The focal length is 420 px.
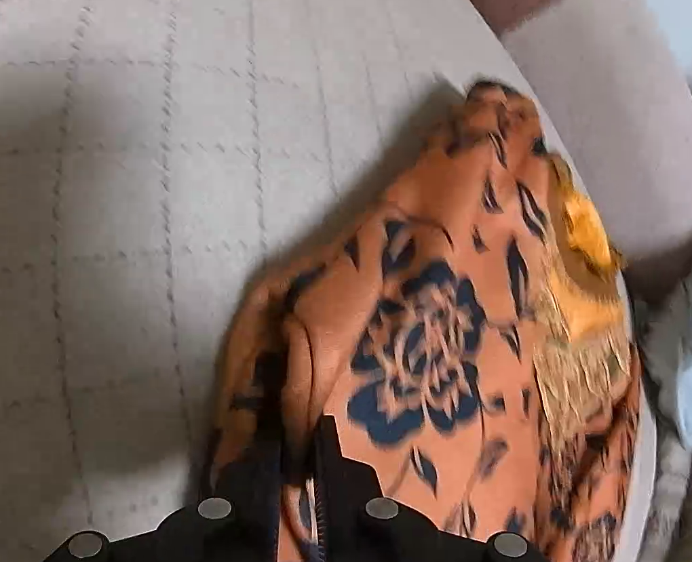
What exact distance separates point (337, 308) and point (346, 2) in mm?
191

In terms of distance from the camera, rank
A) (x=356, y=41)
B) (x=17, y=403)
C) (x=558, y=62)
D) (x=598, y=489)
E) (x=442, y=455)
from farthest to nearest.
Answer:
(x=558, y=62) → (x=598, y=489) → (x=356, y=41) → (x=442, y=455) → (x=17, y=403)

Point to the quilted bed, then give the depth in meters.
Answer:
(30,159), 0.089 meters

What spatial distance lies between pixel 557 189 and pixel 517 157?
146 mm

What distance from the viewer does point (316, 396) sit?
3.81 inches

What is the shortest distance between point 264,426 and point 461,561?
2.47 inches

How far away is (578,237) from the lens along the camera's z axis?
0.972 feet

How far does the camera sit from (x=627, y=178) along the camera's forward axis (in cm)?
44.2

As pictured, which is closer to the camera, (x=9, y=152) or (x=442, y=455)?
(x=9, y=152)

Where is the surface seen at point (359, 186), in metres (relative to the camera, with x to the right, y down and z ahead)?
(0.006, -0.039, 0.169)

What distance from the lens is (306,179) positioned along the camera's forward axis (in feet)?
0.496

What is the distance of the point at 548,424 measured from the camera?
242mm

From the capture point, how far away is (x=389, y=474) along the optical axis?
12.6cm

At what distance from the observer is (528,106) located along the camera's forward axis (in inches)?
7.00

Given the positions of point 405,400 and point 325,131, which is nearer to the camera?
point 405,400

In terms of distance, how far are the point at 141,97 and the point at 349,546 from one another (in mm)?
136

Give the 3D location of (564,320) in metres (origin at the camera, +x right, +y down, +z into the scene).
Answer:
(0.158, 0.023, 0.271)

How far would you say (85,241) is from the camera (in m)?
0.097
